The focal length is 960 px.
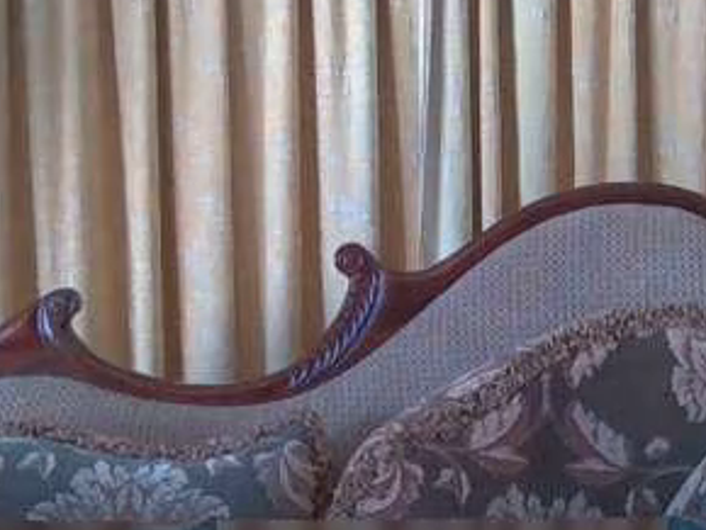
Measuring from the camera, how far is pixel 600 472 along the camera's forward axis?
1.457 m

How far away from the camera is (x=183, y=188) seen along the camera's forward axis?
2341 mm

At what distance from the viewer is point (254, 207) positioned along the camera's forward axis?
2.341 meters

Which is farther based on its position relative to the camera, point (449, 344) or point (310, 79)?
point (310, 79)

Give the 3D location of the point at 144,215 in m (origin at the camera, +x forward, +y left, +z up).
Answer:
(2.349, 0.502, 0.119)

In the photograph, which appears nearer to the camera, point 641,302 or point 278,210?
point 641,302

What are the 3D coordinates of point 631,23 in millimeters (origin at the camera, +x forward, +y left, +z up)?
(2301, -675, 584)

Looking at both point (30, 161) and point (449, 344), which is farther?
point (30, 161)

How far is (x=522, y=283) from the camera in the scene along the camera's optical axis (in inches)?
68.06

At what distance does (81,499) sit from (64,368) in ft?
1.180

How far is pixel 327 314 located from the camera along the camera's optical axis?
2.351 meters

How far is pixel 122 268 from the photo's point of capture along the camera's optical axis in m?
2.374

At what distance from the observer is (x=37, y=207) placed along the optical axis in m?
2.388

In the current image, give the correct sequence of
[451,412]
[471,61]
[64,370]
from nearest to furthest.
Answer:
[451,412], [64,370], [471,61]

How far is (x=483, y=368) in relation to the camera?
1595 mm

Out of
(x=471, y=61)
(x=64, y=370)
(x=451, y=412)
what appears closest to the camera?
(x=451, y=412)

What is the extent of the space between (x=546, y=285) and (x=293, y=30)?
97.9cm

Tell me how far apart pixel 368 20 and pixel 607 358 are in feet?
3.738

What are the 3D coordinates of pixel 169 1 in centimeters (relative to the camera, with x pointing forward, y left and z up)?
(233.6, 43.6, 63.0)

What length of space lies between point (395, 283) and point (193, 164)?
0.746 m

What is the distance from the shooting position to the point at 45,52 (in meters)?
2.363

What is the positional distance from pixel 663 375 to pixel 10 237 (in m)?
1.635

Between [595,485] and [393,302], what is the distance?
541 mm
